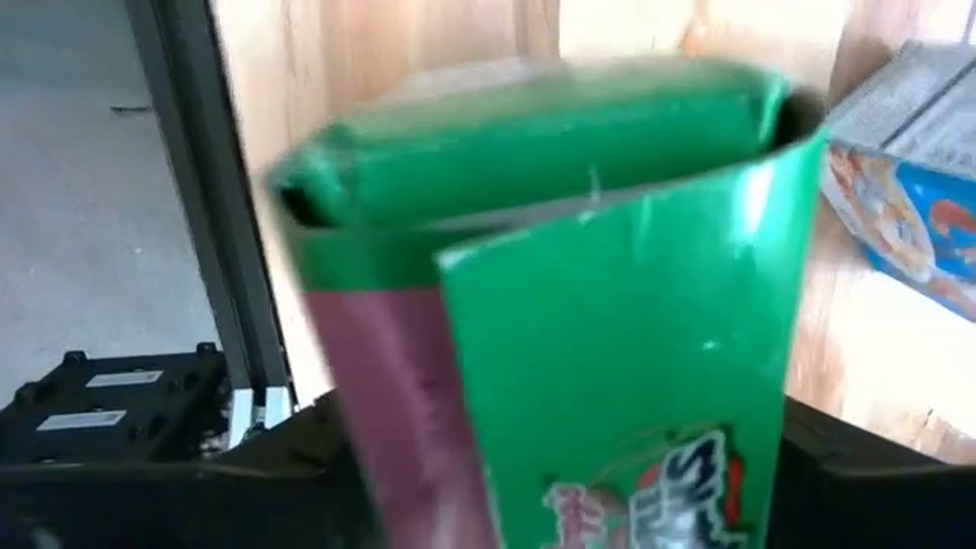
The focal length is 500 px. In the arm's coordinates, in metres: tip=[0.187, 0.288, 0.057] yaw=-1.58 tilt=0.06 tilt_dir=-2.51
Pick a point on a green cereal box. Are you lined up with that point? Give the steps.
Green cereal box: pixel (610, 290)
Where the gripper would land: (523, 256)
Offset right in the image ≈ -0.002 m
Offset up in the image ≈ 0.040 m (as if seen from straight overhead; perspective puts the point's pixel below the landing spot)
Image right, in the arm's axes = (cos(yaw), sin(yaw)) = (cos(-1.58), sin(-1.58)) = (-0.009, -1.000)
Image up, in the arm's axes = (-sin(yaw), cos(yaw)) = (1.000, -0.009)
Move = offset right × image right + offset up × image up = -0.002 × (-0.009, -1.000) + 0.040 × (1.000, -0.009) = (0.040, 0.002) m
New position = tip + move = (0.187, 0.288) + (0.040, 0.002) = (0.227, 0.290) m
Distance to move = √(0.040² + 0.002²) = 0.040 m
Lined up (within 0.02 m)? 0.040 ≥ 0.02, so no
